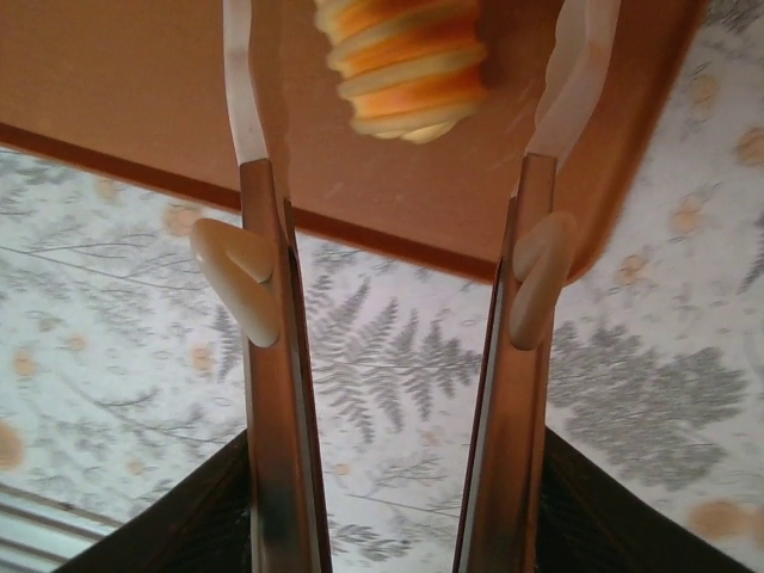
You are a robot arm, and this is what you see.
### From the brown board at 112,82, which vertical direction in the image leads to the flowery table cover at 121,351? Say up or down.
down

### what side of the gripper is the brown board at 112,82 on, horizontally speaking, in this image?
left

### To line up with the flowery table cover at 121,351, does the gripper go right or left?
left

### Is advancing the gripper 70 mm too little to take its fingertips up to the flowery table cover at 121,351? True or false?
true

